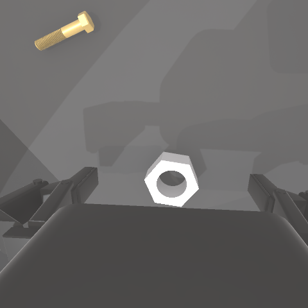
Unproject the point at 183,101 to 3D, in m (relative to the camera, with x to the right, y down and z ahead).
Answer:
(0.020, -0.035, 0.146)

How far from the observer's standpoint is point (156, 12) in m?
0.131

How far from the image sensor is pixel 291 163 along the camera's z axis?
0.151 meters

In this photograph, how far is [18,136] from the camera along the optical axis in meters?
0.169

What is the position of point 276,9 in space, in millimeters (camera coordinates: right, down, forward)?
(71, -82, 122)

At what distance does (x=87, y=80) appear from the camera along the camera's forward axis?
149 millimetres

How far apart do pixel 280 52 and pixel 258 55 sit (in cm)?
1.3

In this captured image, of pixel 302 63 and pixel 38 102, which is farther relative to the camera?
pixel 38 102

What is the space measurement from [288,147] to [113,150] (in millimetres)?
124

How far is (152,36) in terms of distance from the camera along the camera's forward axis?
0.136 metres

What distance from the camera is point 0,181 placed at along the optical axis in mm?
184

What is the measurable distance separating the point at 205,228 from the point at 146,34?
120mm

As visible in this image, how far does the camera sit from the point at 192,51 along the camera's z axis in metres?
0.135

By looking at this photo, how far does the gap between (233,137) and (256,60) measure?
0.050m

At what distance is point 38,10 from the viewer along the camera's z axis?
0.139m
